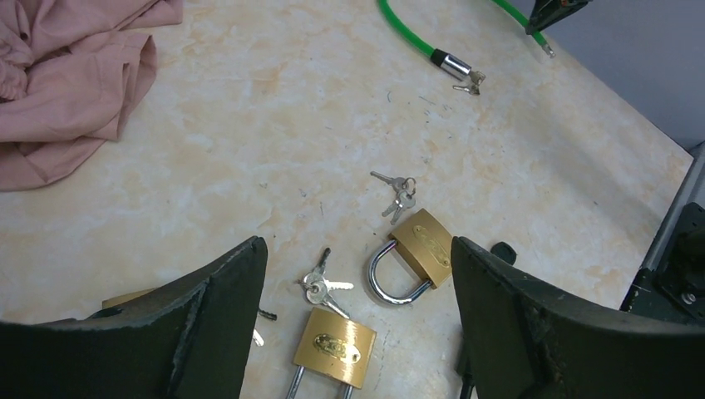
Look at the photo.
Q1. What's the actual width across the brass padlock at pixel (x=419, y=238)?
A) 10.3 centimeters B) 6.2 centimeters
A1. B)

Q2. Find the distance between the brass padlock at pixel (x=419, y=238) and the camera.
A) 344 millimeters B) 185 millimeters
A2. A)

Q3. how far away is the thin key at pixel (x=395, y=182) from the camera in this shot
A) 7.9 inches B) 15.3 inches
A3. B)

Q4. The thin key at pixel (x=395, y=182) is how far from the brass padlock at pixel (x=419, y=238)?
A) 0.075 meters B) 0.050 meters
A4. A)

